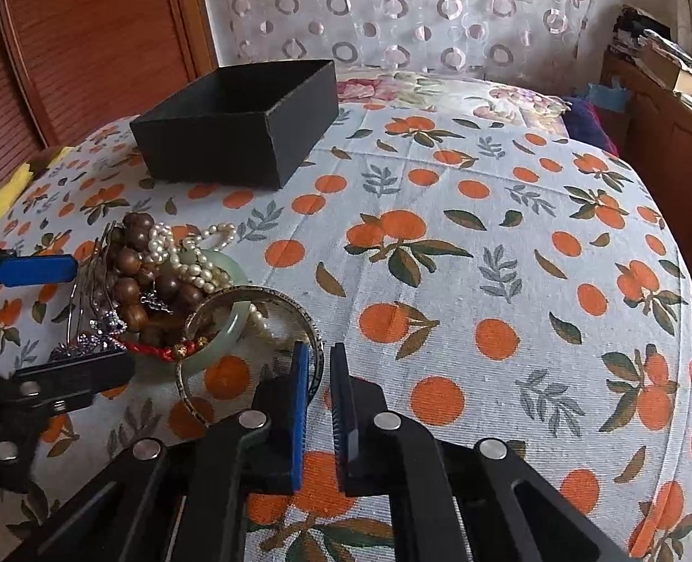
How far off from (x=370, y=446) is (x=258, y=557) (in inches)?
2.68

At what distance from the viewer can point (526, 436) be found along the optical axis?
0.366ft

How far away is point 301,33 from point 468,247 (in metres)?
2.169

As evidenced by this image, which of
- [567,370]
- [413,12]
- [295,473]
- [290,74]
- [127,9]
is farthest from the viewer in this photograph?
[413,12]

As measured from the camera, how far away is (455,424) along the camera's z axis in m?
0.119

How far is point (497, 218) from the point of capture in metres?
0.192

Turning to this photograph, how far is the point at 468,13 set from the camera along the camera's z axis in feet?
4.505

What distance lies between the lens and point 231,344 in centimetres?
14.2

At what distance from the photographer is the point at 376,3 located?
1458 millimetres

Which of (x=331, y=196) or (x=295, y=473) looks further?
(x=331, y=196)

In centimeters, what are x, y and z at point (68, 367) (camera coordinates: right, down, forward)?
(-9.8, 3.3, 8.9)

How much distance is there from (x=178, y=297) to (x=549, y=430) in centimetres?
17.8

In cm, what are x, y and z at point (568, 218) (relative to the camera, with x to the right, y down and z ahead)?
(15.0, -4.0, 19.0)

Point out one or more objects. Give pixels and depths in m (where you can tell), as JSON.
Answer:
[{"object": "yellow cloth", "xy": [4, 201]}, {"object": "silver bangle", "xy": [260, 292]}, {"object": "floral pillow", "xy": [432, 85], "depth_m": 1.041}, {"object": "red cord", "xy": [148, 350]}, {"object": "wooden panel", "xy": [45, 8]}, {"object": "pale green jade bangle", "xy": [233, 328]}]

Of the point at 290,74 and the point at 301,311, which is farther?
the point at 290,74

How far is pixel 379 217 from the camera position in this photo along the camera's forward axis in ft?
0.643

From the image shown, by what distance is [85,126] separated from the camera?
2.364 feet

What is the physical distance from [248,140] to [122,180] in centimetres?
16.0
